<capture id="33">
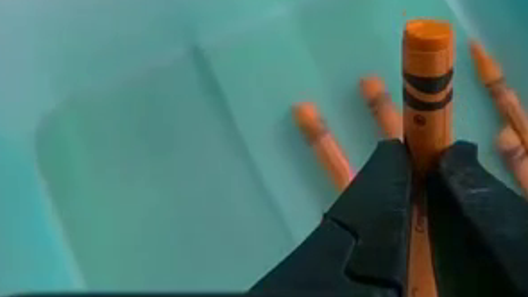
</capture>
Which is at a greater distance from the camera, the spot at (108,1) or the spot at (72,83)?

spot at (72,83)

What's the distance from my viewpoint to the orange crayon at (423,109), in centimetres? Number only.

9.3

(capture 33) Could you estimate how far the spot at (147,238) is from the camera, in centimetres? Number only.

20.6

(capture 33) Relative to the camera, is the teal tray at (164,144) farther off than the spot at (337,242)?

Yes.

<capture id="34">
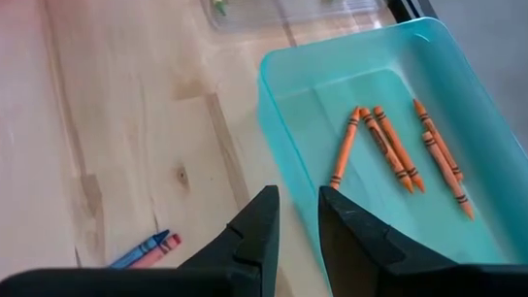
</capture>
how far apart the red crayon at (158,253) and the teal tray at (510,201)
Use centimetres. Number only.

30.2

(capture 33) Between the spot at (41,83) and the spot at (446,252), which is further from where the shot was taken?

spot at (41,83)

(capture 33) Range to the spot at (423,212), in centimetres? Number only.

9.9

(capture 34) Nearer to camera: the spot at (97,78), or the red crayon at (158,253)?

red crayon at (158,253)

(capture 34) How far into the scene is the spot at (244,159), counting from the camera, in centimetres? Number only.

27.1

